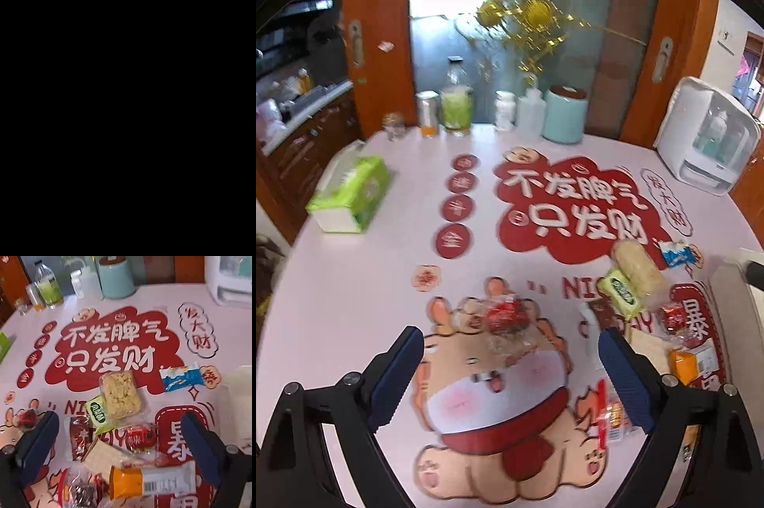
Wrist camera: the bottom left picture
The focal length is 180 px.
<question>will need to grip the pale cracker pack near (122, 393), how wide is it
Measure in cm.</question>
<answer>6.0 cm</answer>
<question>Which is nearest the camera out of the dark red packet near (78, 437) and the orange-white bar near (148, 481)?</question>
<answer>The orange-white bar</answer>
